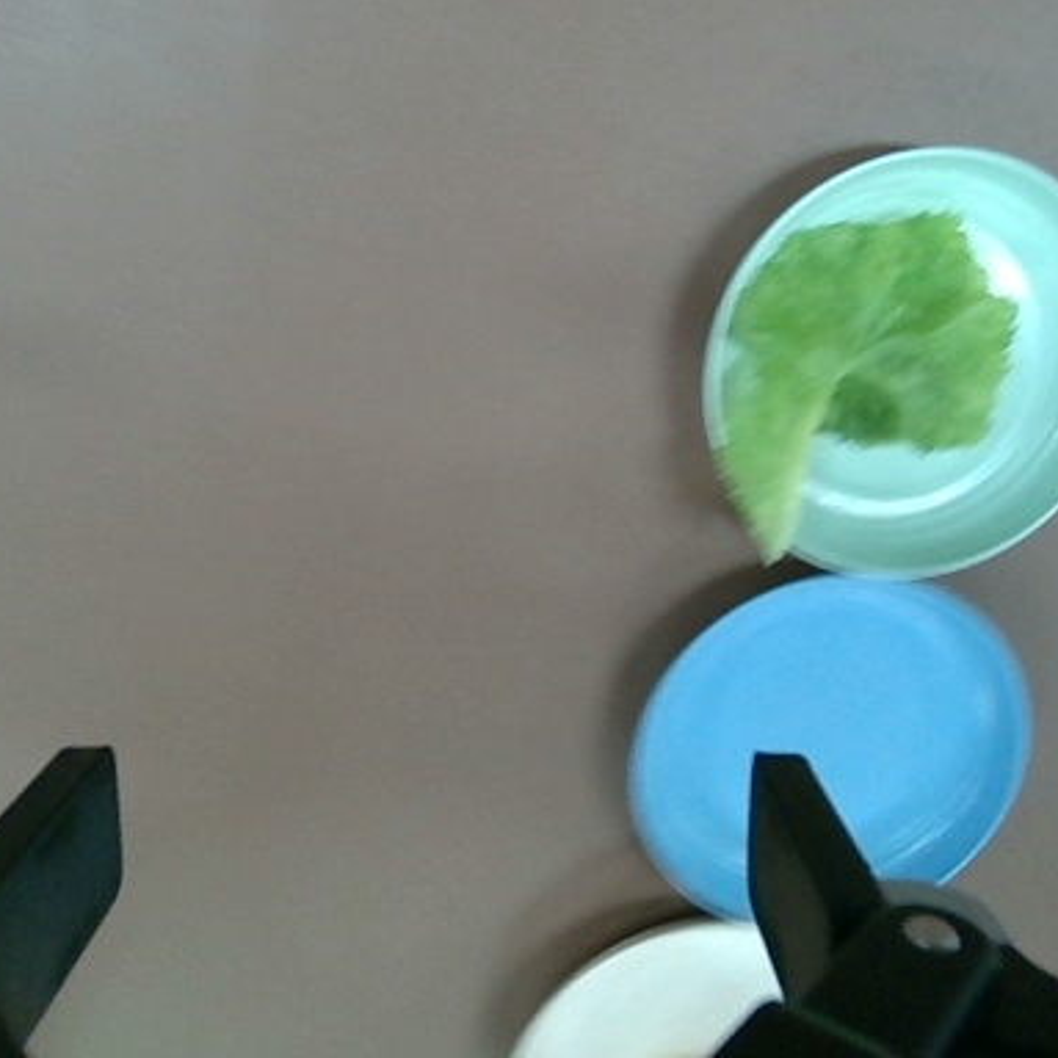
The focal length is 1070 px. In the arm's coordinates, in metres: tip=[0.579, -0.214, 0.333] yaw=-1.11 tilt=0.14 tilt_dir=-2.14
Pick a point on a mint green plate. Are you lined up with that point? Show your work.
Mint green plate: pixel (899, 512)
Where the gripper would land: (424, 390)
Gap right in the picture ~ 0.226 m
Gap up in the picture ~ -0.066 m
Picture right, in the arm's axes = (cos(yaw), sin(yaw)) = (cos(-1.11), sin(-1.11)) = (0.445, -0.896)
Picture up, in the arm's axes = (-sin(yaw), cos(yaw)) = (0.896, 0.445)
Move = gap right * picture right + gap up * picture up = 0.226 * (0.445, -0.896) + (-0.066) * (0.896, 0.445) = (0.041, -0.232) m
Goal = tip + move = (0.579, -0.214) + (0.041, -0.232) = (0.620, -0.446) m
Length of the move = sqrt(0.041**2 + (-0.232)**2) = 0.236 m
Lined up (within 0.02 m)? 0.236 >= 0.02, so no
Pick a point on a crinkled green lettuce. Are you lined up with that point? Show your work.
Crinkled green lettuce: pixel (868, 332)
Where the gripper would land: (424, 390)
Gap right in the picture ~ 0.198 m
Gap up in the picture ~ 0.025 m
Picture right, in the arm's axes = (cos(yaw), sin(yaw)) = (cos(-1.11), sin(-1.11)) = (0.445, -0.896)
Picture up, in the arm's axes = (-sin(yaw), cos(yaw)) = (0.896, 0.445)
Move = gap right * picture right + gap up * picture up = 0.198 * (0.445, -0.896) + 0.025 * (0.896, 0.445) = (0.111, -0.166) m
Goal = tip + move = (0.579, -0.214) + (0.111, -0.166) = (0.690, -0.380) m
Length of the move = sqrt(0.111**2 + (-0.166)**2) = 0.200 m
Lined up (within 0.02 m)? 0.200 >= 0.02, so no
